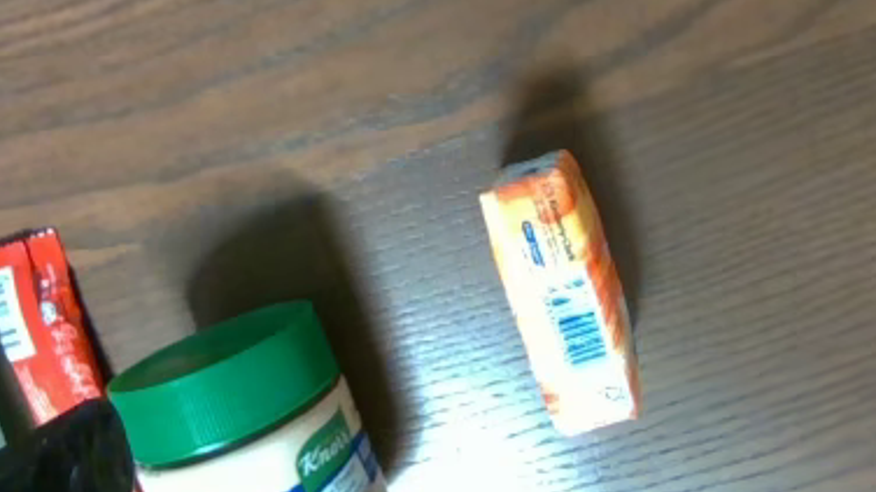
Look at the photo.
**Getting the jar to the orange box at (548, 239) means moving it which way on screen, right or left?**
Right.

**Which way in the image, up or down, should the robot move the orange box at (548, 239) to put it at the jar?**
Down.

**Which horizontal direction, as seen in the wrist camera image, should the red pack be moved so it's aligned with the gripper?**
Right.

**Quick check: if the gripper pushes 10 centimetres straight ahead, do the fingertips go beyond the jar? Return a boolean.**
True

